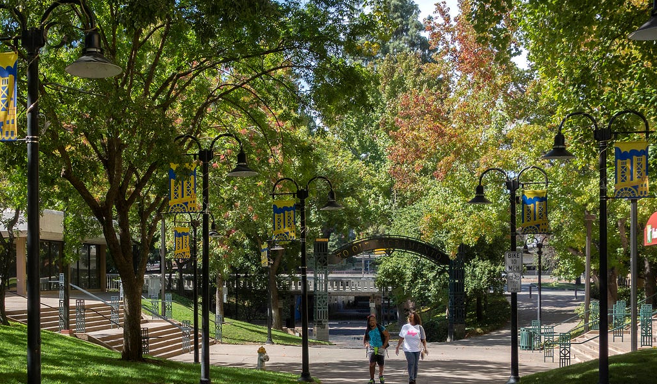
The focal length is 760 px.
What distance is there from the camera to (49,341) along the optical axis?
21400 mm

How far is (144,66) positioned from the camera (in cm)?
2044

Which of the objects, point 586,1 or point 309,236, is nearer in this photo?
point 586,1

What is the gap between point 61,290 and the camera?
26589mm

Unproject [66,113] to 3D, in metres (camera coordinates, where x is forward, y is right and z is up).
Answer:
(14.98, -5.24, 1.57)

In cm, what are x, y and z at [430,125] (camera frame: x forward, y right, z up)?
(3534, 467, 305)

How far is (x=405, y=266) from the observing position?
45915 millimetres

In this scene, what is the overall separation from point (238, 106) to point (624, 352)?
565 inches

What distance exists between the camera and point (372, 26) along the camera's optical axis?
690 inches

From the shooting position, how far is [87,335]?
998 inches

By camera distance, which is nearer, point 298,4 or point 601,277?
point 601,277

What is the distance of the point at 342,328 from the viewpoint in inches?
2236

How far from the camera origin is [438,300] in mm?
44741

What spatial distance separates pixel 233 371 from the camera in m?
19.3

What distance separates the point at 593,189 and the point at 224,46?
16167 mm

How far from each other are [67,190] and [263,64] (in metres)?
5.95

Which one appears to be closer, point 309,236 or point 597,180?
point 597,180

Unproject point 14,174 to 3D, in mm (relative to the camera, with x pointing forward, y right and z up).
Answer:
(18816, -7893, 435)

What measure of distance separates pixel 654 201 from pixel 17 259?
30.5 m

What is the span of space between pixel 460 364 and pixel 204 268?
1315cm

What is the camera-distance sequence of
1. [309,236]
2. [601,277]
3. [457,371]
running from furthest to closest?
1. [309,236]
2. [457,371]
3. [601,277]

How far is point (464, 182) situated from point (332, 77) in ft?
52.6

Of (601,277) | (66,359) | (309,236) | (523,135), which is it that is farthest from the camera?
(309,236)
